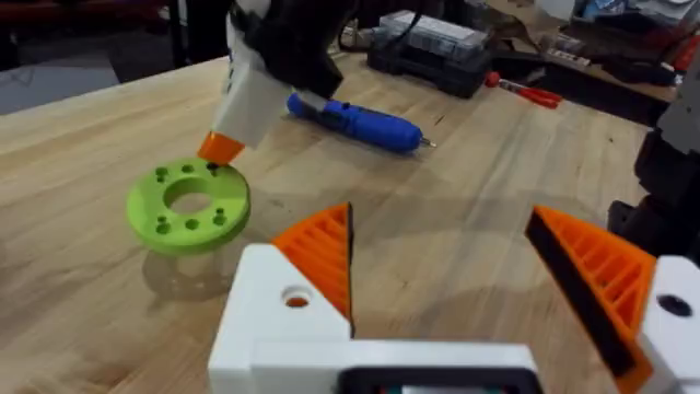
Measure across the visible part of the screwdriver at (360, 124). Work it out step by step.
Physical span ≈ 4.6 cm
Endpoints: (356, 139), (366, 108)
Apparent span = √((366 − 356)² + (139 − 108)²) = 33 px
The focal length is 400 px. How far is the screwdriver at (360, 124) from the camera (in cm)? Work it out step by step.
Depth = focal length × physical span ÷ apparent span = 400 × 4.6 ÷ 33 = 55.8 cm
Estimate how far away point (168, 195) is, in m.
0.30
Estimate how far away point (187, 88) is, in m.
0.64
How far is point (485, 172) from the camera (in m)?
0.57
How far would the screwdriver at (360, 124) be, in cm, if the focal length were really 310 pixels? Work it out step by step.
Depth = focal length × physical span ÷ apparent span = 310 × 4.6 ÷ 33 = 43.2 cm
